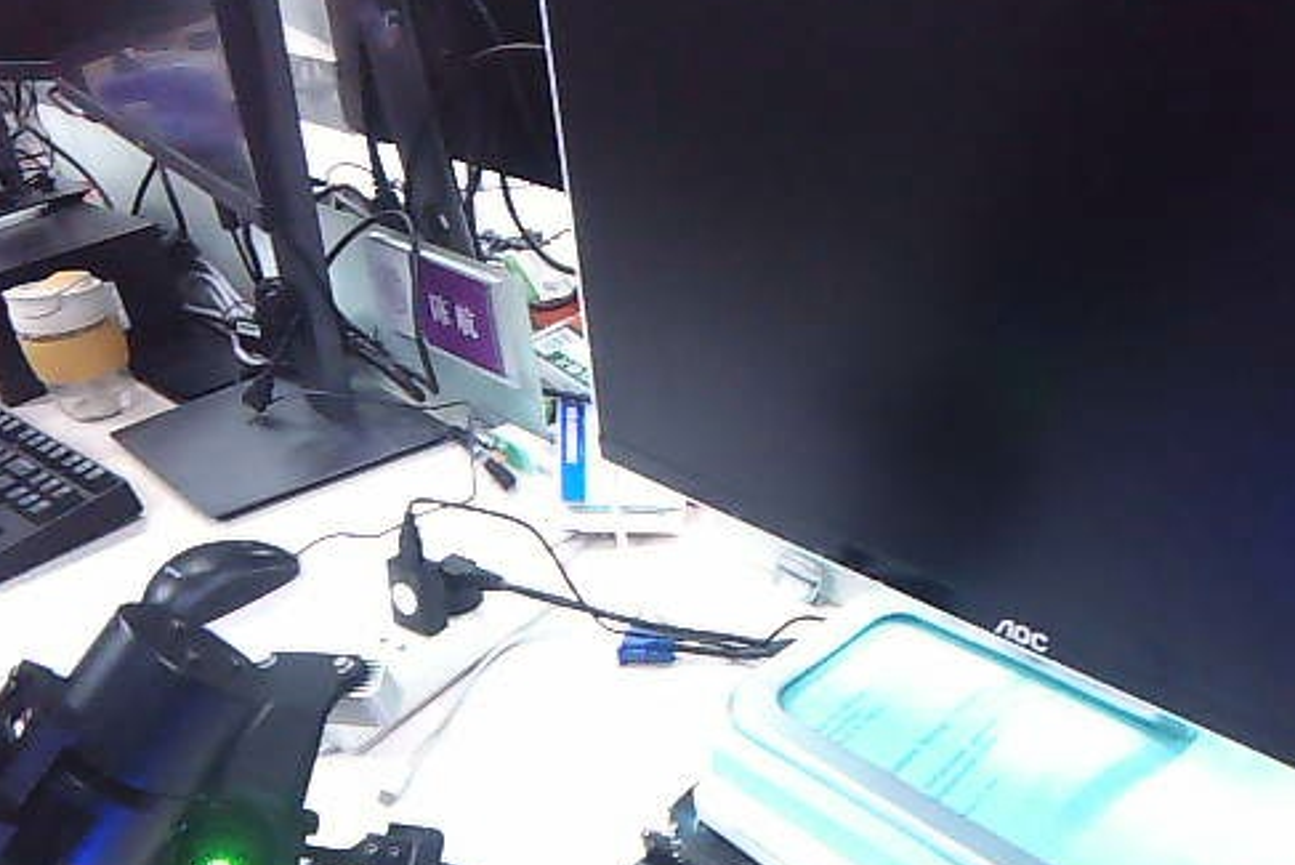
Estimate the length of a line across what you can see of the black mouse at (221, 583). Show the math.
True size: about 5.5 cm
Edge pixels: (205, 544), (233, 610)
Size in the image = sqrt((233 - 205)^2 + (610 - 544)^2) = 72 px
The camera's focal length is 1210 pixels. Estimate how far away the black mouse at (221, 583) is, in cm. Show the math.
Depth = focal length * true size / size in the image = 1210 * 5.5 / 72 = 92.4 cm
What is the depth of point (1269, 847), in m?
0.512
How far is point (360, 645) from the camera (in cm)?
83.9
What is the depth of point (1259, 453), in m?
0.380
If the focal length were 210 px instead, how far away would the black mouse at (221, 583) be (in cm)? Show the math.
Depth = focal length * true size / size in the image = 210 * 5.5 / 72 = 16.0 cm
